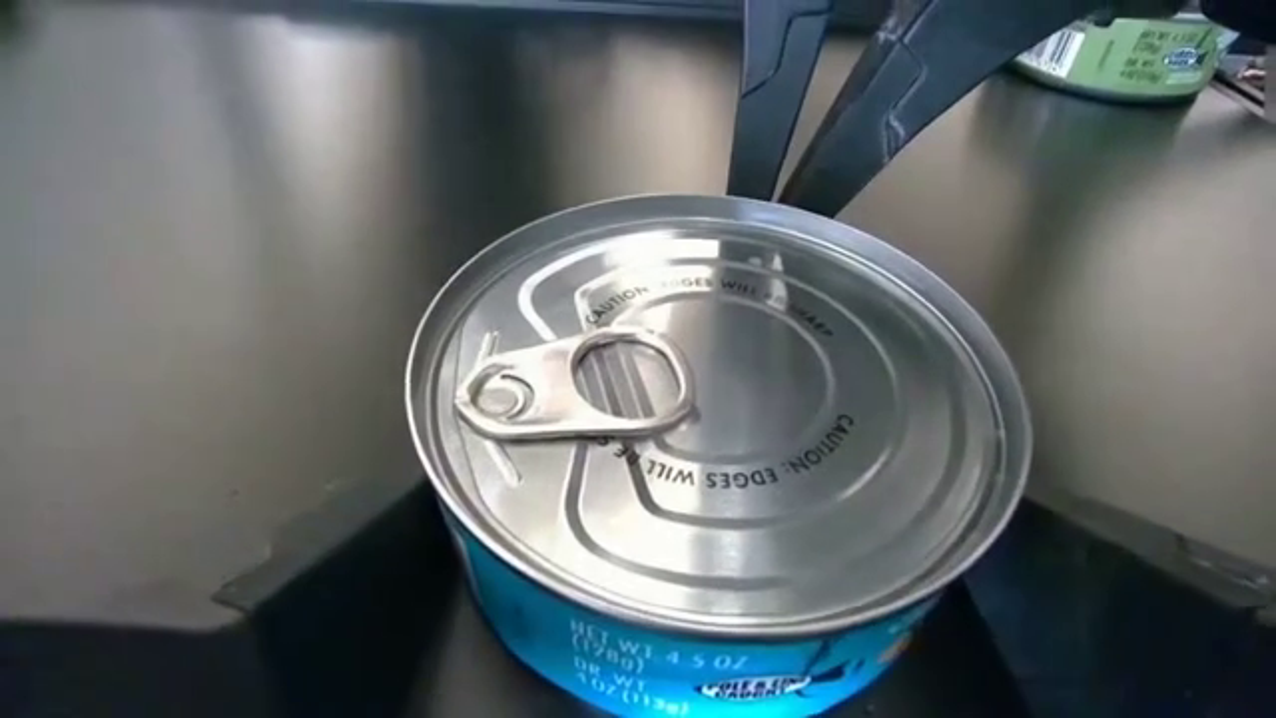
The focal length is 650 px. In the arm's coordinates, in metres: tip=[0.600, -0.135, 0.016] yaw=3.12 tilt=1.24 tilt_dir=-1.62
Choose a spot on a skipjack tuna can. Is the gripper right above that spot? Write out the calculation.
Skipjack tuna can: pixel (720, 411)
Going straight down, the gripper lands at: (703, 477)
Offset right in the picture ≈ -0.003 m
Offset up in the picture ≈ -0.013 m, after correcting for the viewing angle (in raw pixels, the point is above the landing spot)
Picture right, in the arm's axes = (cos(yaw), sin(yaw)) = (cos(3.12), sin(3.12)) = (-1.000, 0.022)
Picture up, in the arm's axes = (-sin(yaw), cos(yaw)) = (-0.022, -1.000)
Move = offset right × picture right + offset up × picture up = -0.003 × (-1.000, 0.022) + (-0.013) × (-0.022, -1.000) = (0.003, 0.013) m
Target = tip + move = (0.600, -0.135) + (0.003, 0.013) = (0.603, -0.122) m
Length of the move = √(0.003² + 0.013²) = 0.013 m
Lined up (within 0.02 m)? 0.013 < 0.02, so yes
